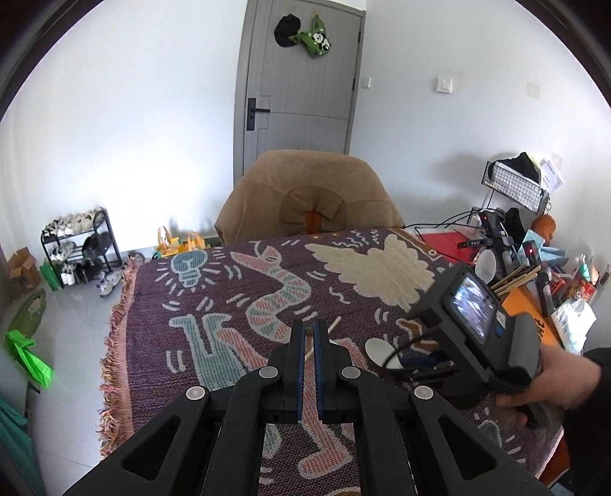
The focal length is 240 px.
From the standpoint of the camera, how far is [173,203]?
1447mm

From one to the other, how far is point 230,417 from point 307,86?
70.13 inches

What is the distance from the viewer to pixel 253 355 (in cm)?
28.6

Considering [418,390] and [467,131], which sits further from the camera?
[467,131]

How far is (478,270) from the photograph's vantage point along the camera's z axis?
0.276m

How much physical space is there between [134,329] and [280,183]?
1.847 feet

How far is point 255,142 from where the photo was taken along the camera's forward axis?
56.16 inches

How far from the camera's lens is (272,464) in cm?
17.4

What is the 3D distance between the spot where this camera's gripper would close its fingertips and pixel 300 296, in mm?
256

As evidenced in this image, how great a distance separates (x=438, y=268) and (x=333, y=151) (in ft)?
4.890

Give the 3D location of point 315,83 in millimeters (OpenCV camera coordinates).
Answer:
(54, -1274, 1289)

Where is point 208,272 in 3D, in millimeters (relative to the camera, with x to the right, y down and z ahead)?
(-183, 13, 411)

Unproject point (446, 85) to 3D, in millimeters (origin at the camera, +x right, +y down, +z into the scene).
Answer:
(675, -873, 735)

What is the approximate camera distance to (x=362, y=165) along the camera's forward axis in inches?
27.61

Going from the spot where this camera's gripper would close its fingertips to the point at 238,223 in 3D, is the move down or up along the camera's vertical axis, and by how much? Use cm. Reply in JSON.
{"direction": "up", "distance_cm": 15.5}

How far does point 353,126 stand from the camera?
1561mm

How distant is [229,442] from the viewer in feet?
0.151

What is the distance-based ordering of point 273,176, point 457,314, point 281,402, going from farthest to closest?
point 273,176, point 457,314, point 281,402

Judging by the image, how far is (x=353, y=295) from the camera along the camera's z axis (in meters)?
0.401

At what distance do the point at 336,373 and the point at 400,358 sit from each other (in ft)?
0.877

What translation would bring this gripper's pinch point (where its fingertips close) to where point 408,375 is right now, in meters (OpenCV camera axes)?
(0.120, 0.096, 0.110)

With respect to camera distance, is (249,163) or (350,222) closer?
(350,222)

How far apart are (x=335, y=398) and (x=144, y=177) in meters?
1.751

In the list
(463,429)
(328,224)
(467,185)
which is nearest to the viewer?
(463,429)

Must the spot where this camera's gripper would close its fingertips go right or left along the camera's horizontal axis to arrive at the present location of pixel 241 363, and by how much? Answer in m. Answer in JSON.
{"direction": "left", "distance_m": 0.083}

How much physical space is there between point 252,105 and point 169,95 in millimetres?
570

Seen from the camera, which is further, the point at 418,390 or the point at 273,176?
the point at 273,176
